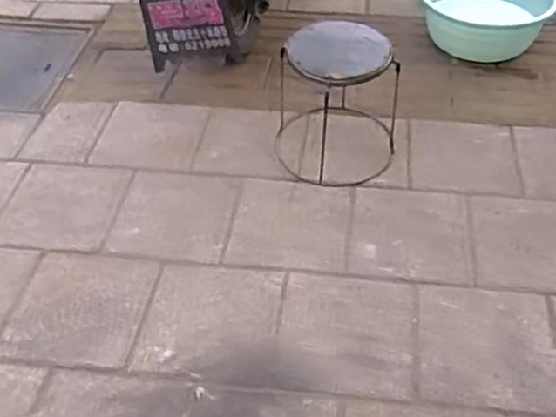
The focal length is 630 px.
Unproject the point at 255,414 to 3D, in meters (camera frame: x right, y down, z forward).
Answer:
(-0.034, 0.334, 1.048)

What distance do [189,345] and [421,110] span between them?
0.831 metres

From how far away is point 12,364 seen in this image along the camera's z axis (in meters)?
1.121

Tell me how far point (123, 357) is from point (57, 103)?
2.589 feet

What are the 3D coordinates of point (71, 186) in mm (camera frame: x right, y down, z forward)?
(-458, -52, 1418)

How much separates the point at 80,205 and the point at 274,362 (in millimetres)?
570

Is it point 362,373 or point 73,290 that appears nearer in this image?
point 362,373

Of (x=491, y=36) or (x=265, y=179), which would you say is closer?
(x=265, y=179)

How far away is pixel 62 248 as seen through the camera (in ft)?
4.250

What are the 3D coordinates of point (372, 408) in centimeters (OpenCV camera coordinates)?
(15.8, 32.9, 105.3)

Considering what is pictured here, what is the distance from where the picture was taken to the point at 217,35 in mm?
1431

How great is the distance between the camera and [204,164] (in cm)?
146.3

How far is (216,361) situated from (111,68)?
0.997m

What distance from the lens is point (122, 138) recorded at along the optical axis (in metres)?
1.526

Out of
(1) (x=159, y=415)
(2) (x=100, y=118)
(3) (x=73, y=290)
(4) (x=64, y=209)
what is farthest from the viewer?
(2) (x=100, y=118)

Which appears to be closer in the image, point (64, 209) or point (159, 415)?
point (159, 415)

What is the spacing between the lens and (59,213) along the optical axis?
1366mm

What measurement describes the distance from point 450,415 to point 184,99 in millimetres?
1027

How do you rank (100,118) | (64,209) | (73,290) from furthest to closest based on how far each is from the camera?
(100,118) → (64,209) → (73,290)

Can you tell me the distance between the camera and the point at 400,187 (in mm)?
1380

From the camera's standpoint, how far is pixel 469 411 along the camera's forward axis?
1036 mm

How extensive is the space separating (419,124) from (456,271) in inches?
17.50

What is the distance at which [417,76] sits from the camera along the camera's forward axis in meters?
1.634
